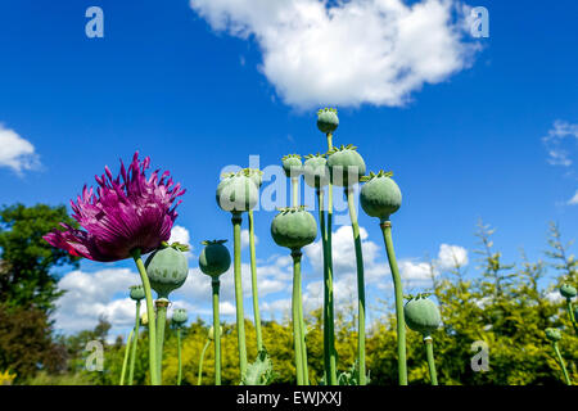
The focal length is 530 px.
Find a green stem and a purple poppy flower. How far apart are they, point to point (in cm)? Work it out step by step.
Green stem: at (330, 279), depth: about 52.9 cm
Purple poppy flower: at (121, 215), depth: about 43.5 cm
Offset in the image plane: about 19.0 cm
Depth offset = 52.9 - 43.5 = 9.4 cm
Total distance = sqrt(offset in the image plane^2 + depth offset^2) = sqrt(19.0^2 + 9.4^2) = 21.2 cm
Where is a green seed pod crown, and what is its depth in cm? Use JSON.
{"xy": [167, 269], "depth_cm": 44.5}
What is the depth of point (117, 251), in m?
0.449
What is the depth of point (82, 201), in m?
0.460
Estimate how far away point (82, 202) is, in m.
0.458
